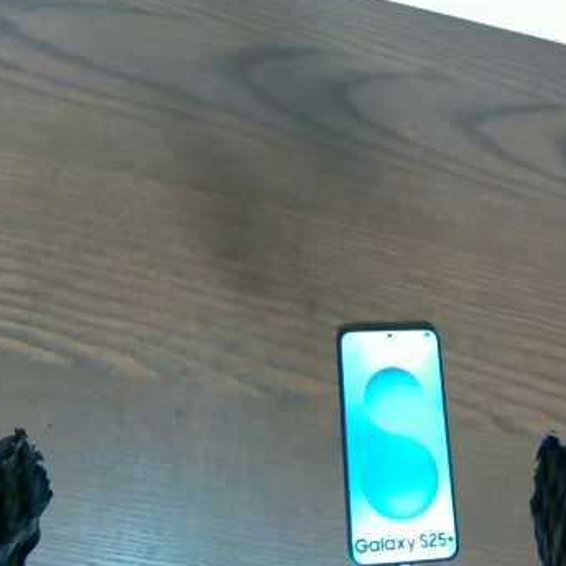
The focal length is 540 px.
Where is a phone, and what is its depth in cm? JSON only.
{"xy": [402, 530], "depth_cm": 35.7}
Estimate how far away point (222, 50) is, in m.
0.429
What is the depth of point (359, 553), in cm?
35.2
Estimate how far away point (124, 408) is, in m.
0.356
